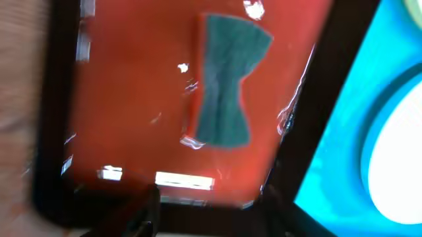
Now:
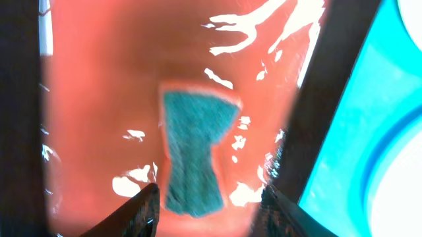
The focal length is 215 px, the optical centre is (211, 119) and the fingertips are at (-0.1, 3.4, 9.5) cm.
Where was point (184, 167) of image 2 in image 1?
[219, 94]
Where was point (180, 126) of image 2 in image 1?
[220, 50]
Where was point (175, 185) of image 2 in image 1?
[208, 114]
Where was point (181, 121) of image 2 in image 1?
[222, 44]
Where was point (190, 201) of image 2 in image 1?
[222, 129]
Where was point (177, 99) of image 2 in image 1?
[219, 22]
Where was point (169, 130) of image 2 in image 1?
[208, 55]
